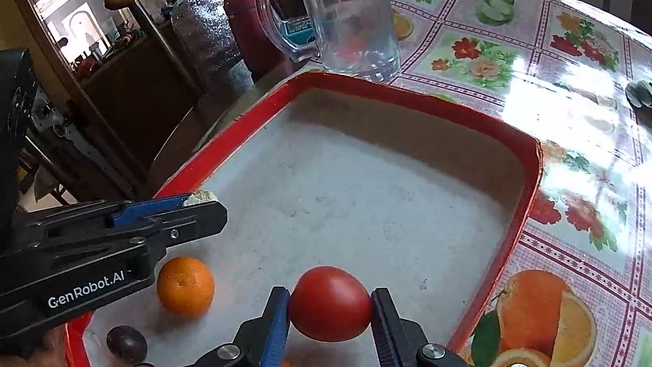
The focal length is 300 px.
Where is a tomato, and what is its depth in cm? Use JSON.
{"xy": [330, 304], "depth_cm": 10.8}
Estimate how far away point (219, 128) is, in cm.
29.2
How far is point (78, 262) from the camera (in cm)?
7.3
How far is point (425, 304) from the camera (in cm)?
13.8
